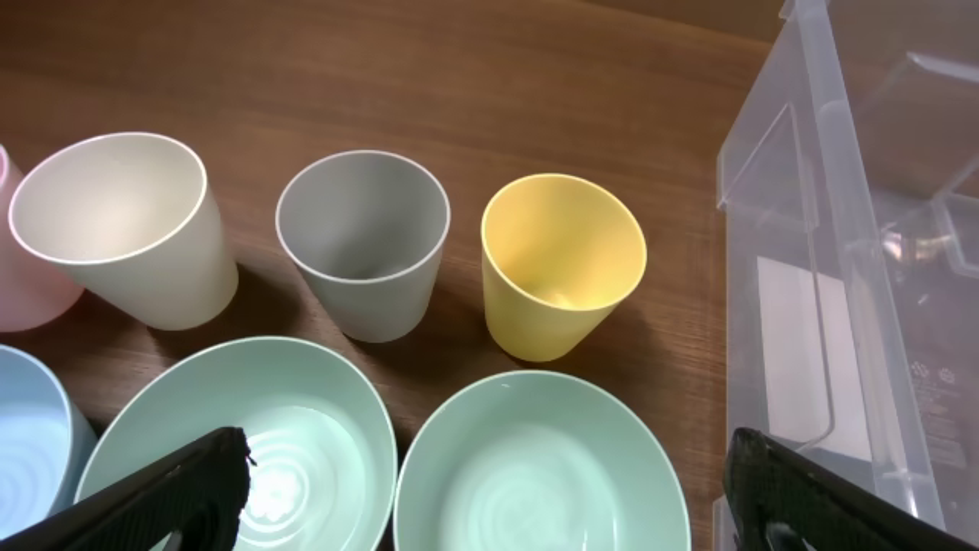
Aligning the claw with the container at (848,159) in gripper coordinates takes 14.4cm right and 2.7cm up.
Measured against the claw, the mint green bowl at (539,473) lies right.
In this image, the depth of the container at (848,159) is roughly 19.8cm.
